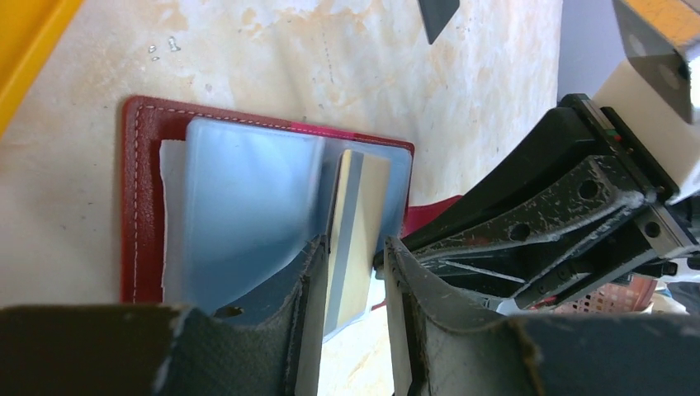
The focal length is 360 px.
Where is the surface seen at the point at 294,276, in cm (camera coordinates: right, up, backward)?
(-1.7, -2.2, -9.8)

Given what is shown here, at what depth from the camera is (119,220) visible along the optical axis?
104mm

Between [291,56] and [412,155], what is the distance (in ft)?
0.358

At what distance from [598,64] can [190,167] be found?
0.677 meters

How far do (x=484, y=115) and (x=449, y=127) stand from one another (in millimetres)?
76

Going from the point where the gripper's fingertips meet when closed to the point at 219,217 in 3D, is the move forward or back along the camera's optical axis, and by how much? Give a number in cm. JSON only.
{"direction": "back", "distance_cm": 2.3}

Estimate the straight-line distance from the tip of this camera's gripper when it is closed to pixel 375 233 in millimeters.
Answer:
49

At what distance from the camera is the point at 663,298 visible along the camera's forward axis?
2.382 ft

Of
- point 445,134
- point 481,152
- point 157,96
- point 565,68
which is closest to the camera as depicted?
point 157,96

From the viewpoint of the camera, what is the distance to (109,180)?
101mm

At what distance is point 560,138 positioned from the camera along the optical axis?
15.0 cm

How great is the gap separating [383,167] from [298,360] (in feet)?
0.431

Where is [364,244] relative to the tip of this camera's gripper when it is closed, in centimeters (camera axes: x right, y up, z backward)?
(0.5, -0.5, -4.0)

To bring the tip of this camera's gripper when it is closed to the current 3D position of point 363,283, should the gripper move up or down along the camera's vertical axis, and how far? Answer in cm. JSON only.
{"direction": "down", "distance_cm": 2.8}

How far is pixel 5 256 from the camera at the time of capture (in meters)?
0.086

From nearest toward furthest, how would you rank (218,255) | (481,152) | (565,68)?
1. (218,255)
2. (481,152)
3. (565,68)

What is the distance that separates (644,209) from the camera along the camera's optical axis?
135mm

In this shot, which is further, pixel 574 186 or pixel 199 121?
pixel 574 186

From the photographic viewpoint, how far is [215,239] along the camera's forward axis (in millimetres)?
127

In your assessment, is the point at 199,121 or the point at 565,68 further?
the point at 565,68

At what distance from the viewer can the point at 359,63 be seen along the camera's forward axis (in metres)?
0.178

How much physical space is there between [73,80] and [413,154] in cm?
18.2

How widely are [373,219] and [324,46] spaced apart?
90mm

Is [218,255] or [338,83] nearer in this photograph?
[218,255]

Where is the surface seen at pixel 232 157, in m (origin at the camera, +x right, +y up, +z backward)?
(-0.044, 0.014, -0.127)

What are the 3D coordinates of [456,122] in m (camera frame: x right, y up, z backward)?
(0.079, 0.059, -0.280)

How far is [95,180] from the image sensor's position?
0.321 ft
